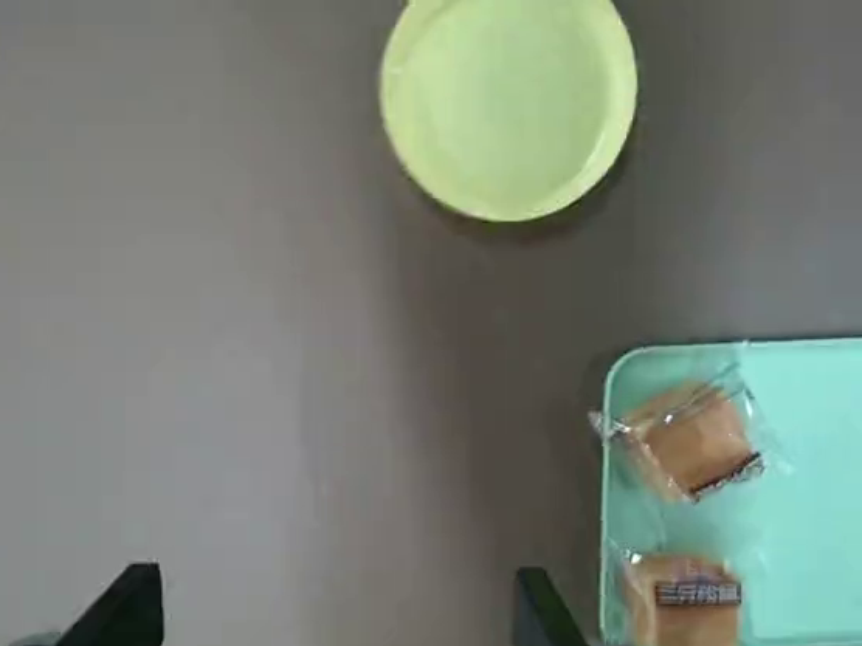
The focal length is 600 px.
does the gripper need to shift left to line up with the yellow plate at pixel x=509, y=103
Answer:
nope
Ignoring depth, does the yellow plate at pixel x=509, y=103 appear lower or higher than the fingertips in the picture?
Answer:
higher
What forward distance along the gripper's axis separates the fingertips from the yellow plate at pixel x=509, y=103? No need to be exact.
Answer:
32 centimetres
